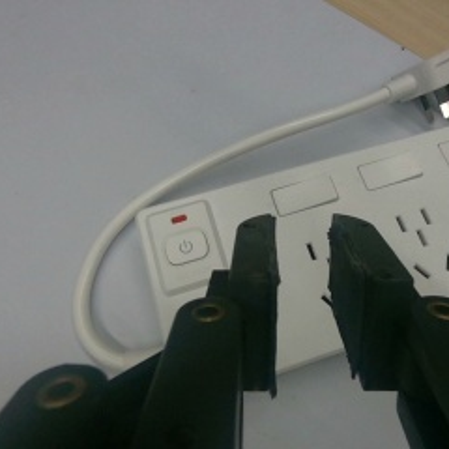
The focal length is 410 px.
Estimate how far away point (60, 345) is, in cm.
18.5
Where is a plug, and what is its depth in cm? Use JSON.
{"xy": [440, 79], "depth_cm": 20.7}
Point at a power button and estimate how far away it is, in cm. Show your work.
Position in the image: (186, 249)
Endpoints: (167, 252), (207, 241)
Size in pixels = sqrt((207 - 167)^2 + (252 - 241)^2) = 41 px
Actual size ≈ 1.8 cm
Distance from the camera = focal length * actual size / size in pixels = 410 * 1.8 / 41 = 18.0 cm
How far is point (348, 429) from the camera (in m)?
0.176
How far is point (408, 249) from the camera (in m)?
0.181
